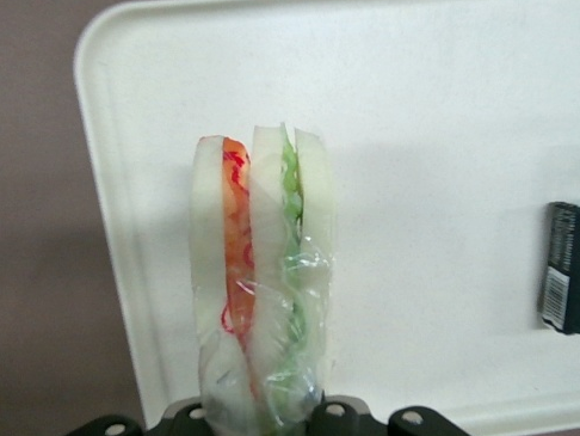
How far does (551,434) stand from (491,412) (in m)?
0.048

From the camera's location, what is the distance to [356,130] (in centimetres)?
25.5

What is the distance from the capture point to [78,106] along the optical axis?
25.6 centimetres

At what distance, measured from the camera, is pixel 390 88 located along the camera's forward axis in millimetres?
251

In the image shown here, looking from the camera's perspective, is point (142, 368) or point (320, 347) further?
point (142, 368)

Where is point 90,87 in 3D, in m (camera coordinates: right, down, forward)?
(-0.104, -0.068, 0.250)

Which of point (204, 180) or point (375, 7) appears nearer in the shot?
point (204, 180)

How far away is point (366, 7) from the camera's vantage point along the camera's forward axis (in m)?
0.243

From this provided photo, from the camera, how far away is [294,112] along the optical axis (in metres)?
0.253

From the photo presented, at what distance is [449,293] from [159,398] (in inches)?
7.34

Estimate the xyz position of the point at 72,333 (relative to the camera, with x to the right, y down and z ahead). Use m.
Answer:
(-0.128, 0.068, 0.281)

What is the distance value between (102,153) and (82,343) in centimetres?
11.4

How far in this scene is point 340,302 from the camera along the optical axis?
274 millimetres

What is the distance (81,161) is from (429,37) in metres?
0.201

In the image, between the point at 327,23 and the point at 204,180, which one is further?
the point at 327,23

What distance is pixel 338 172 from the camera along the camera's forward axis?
0.259m

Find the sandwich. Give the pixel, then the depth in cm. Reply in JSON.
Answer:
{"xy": [260, 292], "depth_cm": 13.9}

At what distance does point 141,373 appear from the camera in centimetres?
28.1
